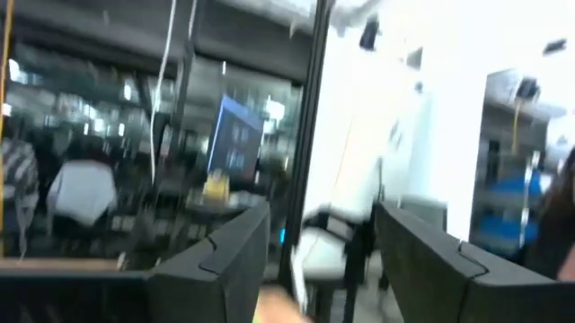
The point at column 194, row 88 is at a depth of 268 centimeters.
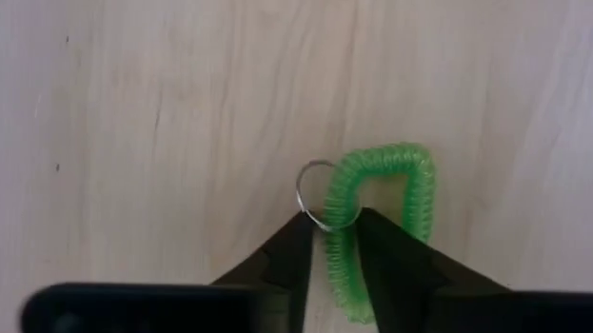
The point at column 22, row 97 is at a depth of 10 centimeters.
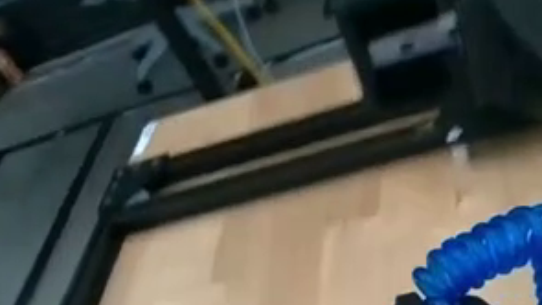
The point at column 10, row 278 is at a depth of 223 centimeters.
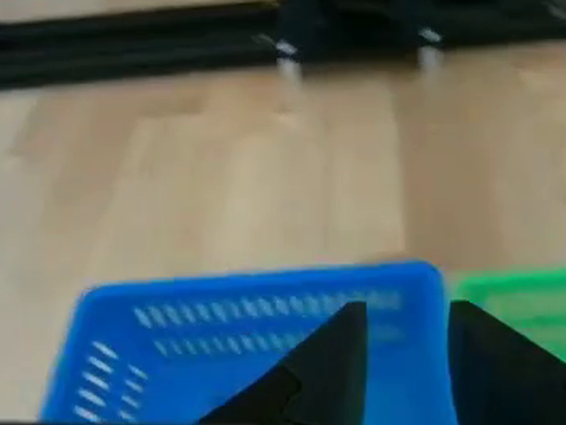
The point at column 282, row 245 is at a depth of 30 centimeters.
